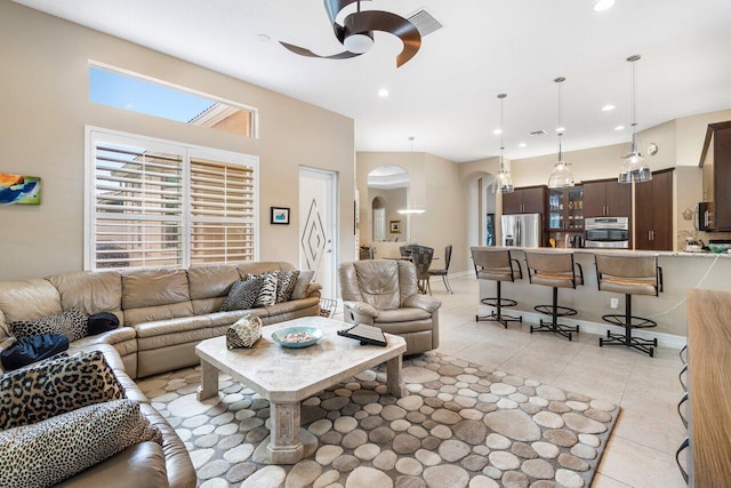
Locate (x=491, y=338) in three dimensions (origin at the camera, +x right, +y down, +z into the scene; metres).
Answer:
(1.52, 1.14, 4.00)

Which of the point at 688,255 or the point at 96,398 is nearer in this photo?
the point at 96,398

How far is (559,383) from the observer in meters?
2.81

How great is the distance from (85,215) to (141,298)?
981 mm

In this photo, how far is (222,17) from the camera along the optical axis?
9.89ft

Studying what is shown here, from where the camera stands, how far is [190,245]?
13.0 feet

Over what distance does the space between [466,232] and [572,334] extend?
5.36 m

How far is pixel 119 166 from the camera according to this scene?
346 cm

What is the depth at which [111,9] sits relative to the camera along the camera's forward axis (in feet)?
9.68

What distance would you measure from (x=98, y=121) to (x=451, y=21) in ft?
11.6

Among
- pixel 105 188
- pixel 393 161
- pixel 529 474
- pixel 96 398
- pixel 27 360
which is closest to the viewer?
pixel 96 398

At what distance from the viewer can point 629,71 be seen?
394 centimetres

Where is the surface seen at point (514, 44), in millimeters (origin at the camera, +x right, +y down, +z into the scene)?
(1519, -2037, 3391)

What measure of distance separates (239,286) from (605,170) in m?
7.74

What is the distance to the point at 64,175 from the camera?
3.13m

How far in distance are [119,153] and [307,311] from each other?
262 centimetres

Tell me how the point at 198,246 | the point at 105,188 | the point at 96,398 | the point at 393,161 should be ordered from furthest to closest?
the point at 393,161 → the point at 198,246 → the point at 105,188 → the point at 96,398

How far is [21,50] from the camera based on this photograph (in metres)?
2.93

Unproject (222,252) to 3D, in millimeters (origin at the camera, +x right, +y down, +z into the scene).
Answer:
(-1828, 102, 4242)

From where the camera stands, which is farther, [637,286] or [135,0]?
[637,286]

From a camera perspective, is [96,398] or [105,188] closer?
[96,398]

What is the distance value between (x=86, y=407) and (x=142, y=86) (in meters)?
3.80

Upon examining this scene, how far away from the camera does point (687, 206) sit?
5.34m
